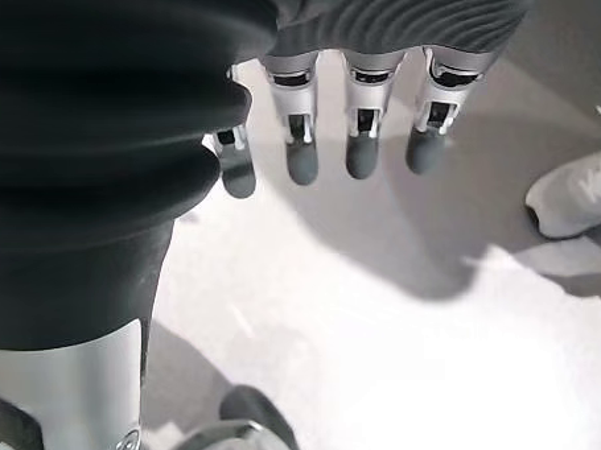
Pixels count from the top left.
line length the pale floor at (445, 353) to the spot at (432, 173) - 27.3 cm
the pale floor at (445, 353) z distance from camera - 55.9 cm
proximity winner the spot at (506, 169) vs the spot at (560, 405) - the spot at (560, 405)
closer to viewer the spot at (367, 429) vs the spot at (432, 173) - the spot at (367, 429)
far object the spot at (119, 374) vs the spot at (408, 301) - the spot at (408, 301)
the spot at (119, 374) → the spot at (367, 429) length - 54.7 cm
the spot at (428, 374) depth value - 55.3 cm
